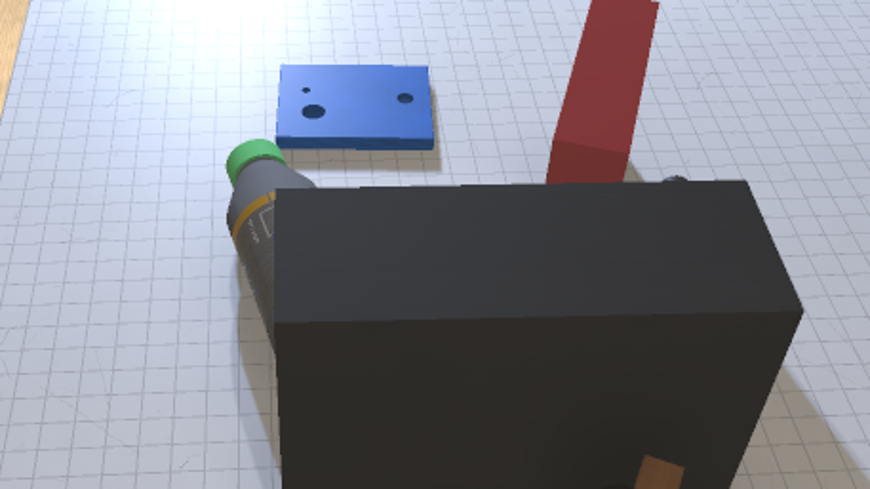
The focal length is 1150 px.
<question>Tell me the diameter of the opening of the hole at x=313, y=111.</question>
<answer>1.4 cm</answer>
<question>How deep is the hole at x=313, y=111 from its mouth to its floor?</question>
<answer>0.5 cm</answer>
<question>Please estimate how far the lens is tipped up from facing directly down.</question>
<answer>46°</answer>
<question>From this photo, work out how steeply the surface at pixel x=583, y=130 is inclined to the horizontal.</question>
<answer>0°</answer>
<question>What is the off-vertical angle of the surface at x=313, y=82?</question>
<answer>88°</answer>
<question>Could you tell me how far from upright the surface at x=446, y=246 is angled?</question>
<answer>90°</answer>
